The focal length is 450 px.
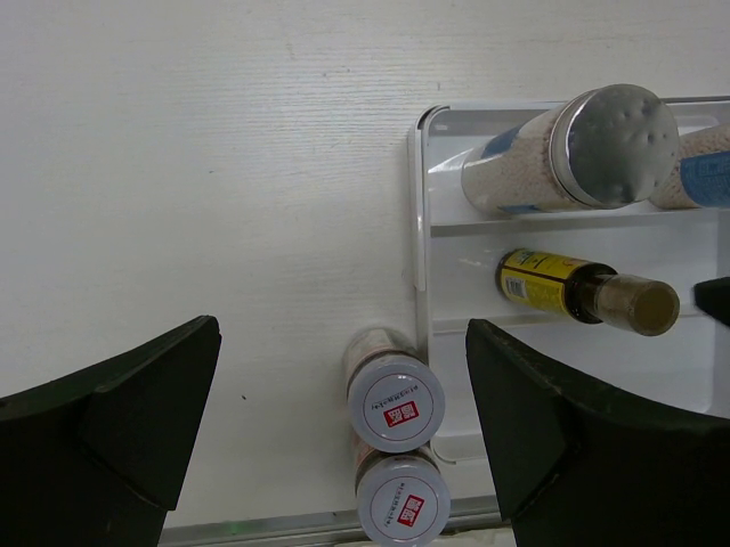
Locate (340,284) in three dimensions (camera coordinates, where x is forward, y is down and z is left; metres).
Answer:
(0.365, 0.005, 0.013)

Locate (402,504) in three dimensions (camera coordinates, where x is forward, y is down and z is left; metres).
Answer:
(0.287, 0.146, -0.029)

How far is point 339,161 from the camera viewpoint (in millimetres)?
355

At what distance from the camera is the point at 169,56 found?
338 millimetres

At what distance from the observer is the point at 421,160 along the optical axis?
31.8 centimetres

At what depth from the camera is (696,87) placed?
36.7 centimetres

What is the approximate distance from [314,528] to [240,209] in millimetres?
283

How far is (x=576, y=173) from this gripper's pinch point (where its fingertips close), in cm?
13.9

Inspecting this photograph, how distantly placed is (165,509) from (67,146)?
0.33 meters

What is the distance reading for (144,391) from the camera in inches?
3.95

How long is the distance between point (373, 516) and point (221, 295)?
0.20 meters

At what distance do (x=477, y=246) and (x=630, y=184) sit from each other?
0.16 meters

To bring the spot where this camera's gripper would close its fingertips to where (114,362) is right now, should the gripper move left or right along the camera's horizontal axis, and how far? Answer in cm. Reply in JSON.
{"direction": "left", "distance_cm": 5.0}

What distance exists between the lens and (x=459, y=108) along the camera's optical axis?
1.015 ft

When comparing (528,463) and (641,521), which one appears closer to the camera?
(641,521)

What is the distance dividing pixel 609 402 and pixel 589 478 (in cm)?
1.5

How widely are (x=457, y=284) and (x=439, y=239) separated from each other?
0.130 ft

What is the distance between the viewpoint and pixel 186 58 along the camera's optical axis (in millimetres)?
339

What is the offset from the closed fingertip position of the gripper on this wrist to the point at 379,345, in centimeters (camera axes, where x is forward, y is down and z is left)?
(16.5, 3.1, -2.1)

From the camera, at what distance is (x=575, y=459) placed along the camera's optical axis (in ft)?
0.24

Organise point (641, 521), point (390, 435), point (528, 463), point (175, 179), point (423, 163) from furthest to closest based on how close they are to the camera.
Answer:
point (175, 179) > point (423, 163) > point (390, 435) > point (528, 463) > point (641, 521)

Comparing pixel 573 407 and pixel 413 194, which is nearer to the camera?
pixel 573 407

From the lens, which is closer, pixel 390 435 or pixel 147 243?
pixel 390 435

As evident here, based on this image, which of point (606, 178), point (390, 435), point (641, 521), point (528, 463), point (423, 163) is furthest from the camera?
point (423, 163)

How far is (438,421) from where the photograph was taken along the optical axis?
0.28 meters

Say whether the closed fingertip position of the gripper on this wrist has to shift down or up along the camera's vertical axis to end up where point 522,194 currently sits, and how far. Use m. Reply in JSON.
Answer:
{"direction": "up", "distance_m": 0.066}

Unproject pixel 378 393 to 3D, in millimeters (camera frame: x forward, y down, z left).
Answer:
(279, 72, -14)
